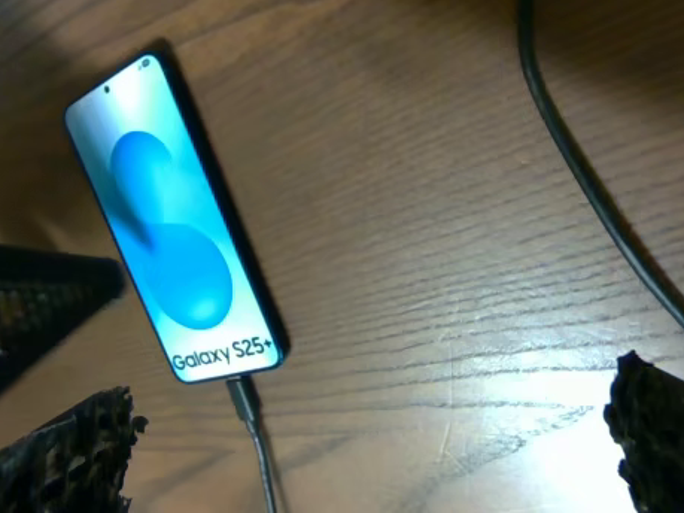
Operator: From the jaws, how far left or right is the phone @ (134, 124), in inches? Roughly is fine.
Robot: 4 inches to the left.
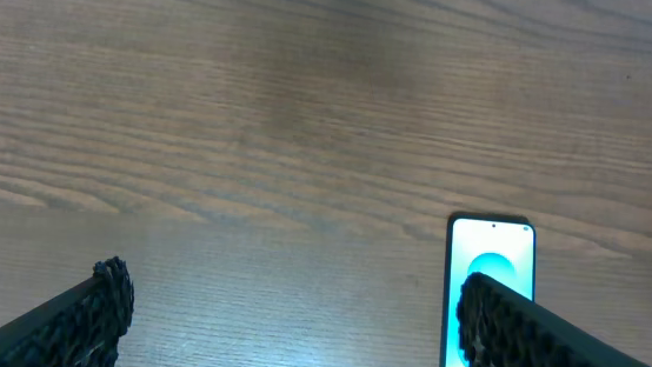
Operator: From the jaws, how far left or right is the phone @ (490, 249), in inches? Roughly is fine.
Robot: 7 inches to the right.
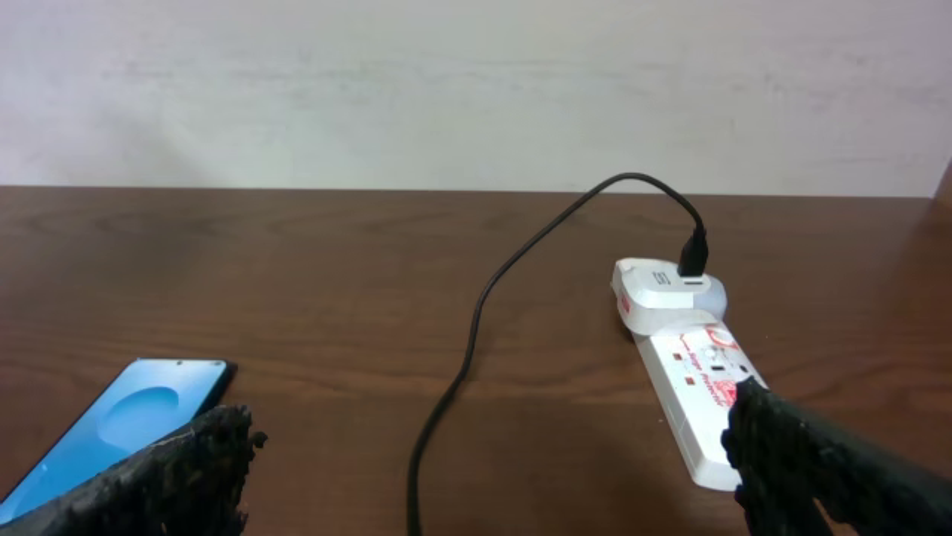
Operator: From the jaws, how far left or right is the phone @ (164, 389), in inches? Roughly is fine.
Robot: 8 inches to the left.
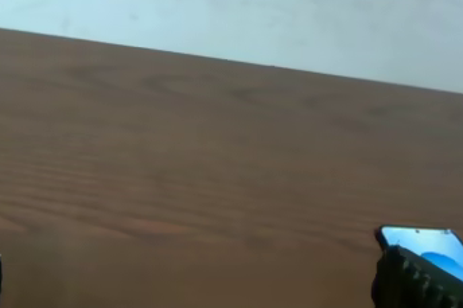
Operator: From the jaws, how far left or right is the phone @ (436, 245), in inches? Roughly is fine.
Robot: 8 inches to the right.
